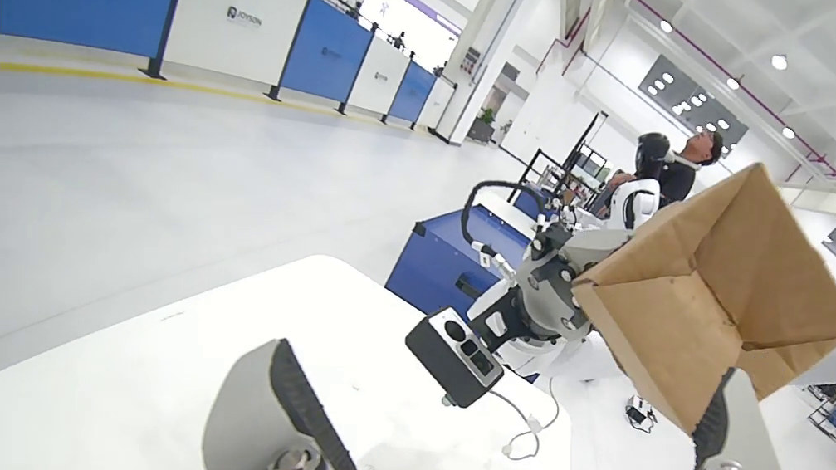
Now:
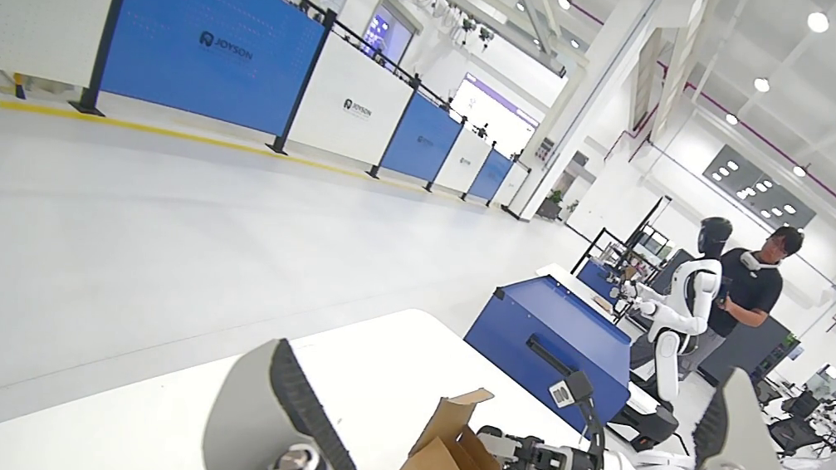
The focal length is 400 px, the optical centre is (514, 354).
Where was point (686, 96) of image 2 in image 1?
[618, 0]
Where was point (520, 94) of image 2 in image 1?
out of view
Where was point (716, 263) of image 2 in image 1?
[654, 183]
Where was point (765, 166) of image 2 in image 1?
[699, 78]
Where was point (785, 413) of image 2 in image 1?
hidden
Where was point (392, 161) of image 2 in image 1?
[294, 79]
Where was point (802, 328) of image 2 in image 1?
hidden
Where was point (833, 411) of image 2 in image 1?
hidden
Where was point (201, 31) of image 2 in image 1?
out of view
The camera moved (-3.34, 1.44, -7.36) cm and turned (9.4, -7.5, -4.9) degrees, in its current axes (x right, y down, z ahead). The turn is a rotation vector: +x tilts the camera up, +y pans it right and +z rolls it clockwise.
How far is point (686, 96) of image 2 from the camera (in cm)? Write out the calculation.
In image 1: (618, 0)
Lens distortion: too large to triangulate
Depth ≈ 635.7 cm
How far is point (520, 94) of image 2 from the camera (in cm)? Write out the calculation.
In image 1: out of view, so can't triangulate
Depth ≈ 604.1 cm
